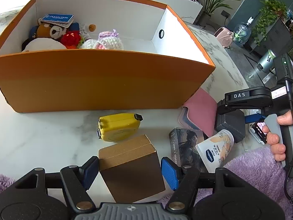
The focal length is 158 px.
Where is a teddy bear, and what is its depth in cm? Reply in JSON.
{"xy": [50, 30], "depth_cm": 22.4}
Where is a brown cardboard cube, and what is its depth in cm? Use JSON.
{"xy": [130, 171], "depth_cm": 13.0}
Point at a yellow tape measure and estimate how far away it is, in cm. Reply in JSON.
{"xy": [119, 126], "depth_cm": 18.7}
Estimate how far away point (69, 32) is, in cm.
23.7
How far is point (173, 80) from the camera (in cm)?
20.8
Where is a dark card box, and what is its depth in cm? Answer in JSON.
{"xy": [186, 146], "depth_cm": 22.9}
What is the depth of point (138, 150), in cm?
13.4
